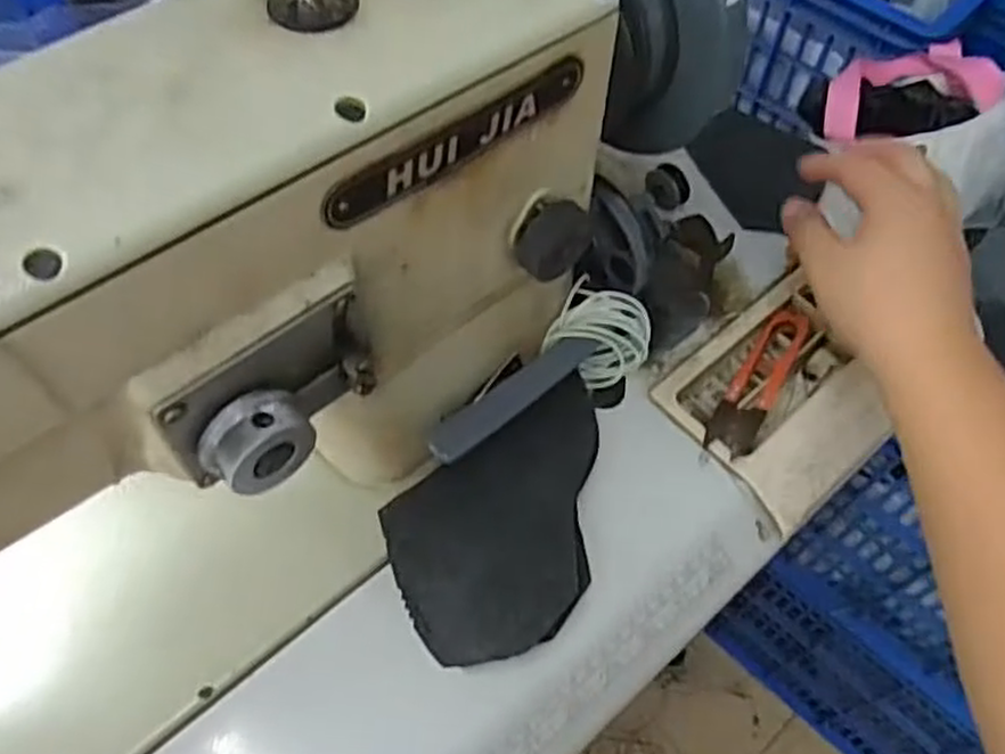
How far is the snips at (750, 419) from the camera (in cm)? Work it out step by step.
Endpoints: (794, 306), (725, 445)
Physical size ≈ 8.8 cm
Size in pixels = √((794 − 725)² + (445 − 306)²) = 155 px
Focal length ≈ 830 px
Depth = focal length × physical size ÷ size in pixels = 830 × 8.8 ÷ 155 = 47.1 cm
